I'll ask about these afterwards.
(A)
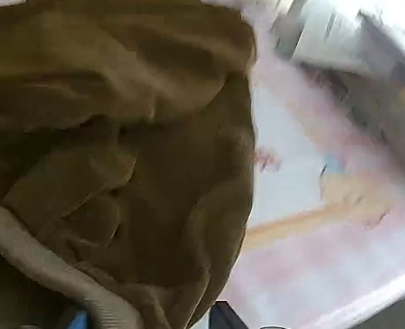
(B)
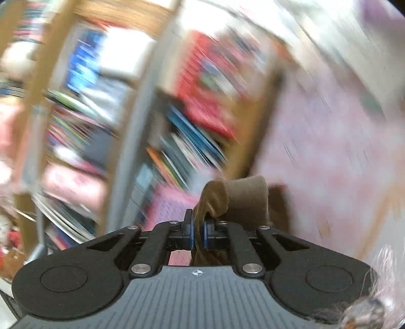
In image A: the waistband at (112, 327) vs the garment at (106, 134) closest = waistband
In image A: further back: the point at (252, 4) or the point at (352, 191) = point at (252, 4)
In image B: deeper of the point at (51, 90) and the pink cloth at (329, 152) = point at (51, 90)
